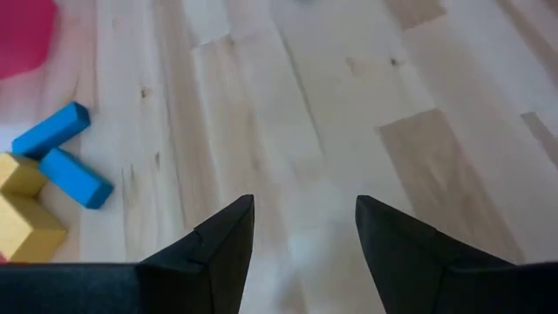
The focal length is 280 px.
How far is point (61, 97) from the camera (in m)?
0.306
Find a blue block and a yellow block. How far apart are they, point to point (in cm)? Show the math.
Blue block: at (76, 179), depth ≈ 24.6 cm
Yellow block: at (22, 178), depth ≈ 25.3 cm
Difference across the image ≈ 5.4 cm
Depth difference = 25.3 - 24.6 = 0.7 cm
Distance = √(difference across the image² + depth difference²) = √(5.4² + 0.7²) = 5.4 cm
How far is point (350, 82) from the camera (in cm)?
22.9
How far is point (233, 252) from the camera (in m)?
0.074
